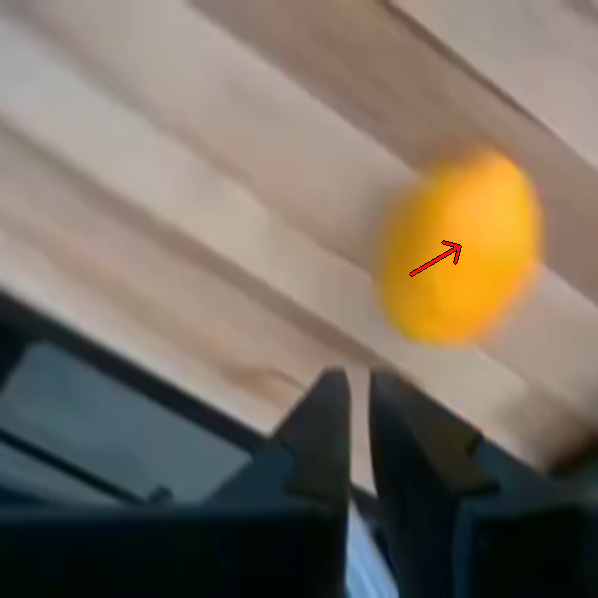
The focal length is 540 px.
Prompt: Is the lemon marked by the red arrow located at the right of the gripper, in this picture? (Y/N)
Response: Y

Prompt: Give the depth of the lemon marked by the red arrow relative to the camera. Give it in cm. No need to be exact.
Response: 20 centimetres

